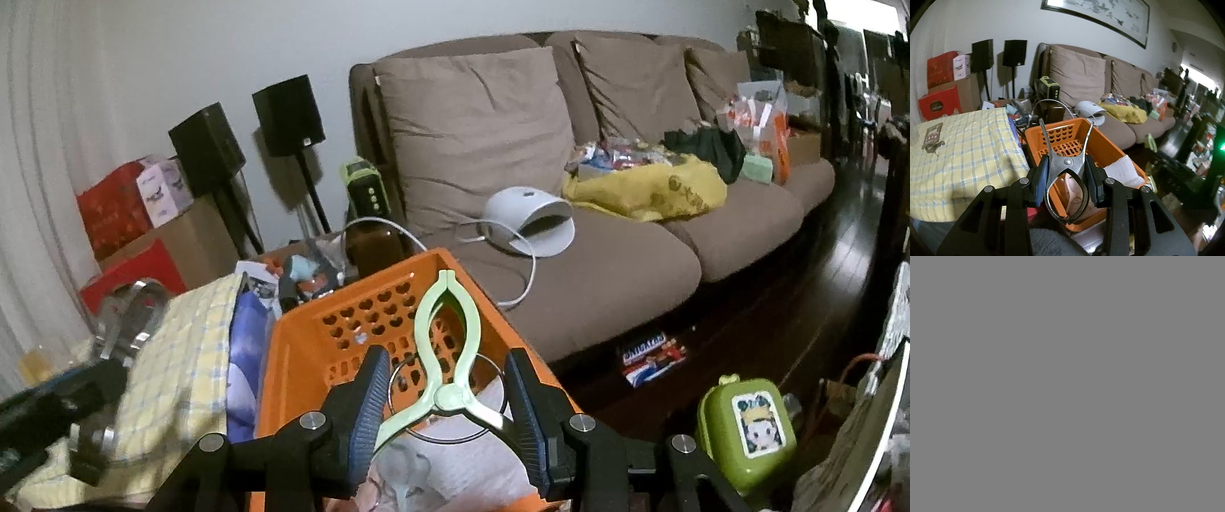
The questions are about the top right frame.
**Give the depth of the orange basket located at (1108, 150) relative to the camera. (Unit: mm) Tell me briefly.**
Approximately 358 millimeters.

**Would the surface at (985, 175) be more than 300 millimeters from the camera in this shot?**
No.

**Checking: how far is the metal clip located at (1065, 167) from my camera right now in mm? Tell me briefly.**
Depth: 104 millimeters.

**Find the distance between the surface at (1063, 138) and the camera. (Unit: mm) Tell me briefly.**
It's roughly 469 millimeters from the lens.

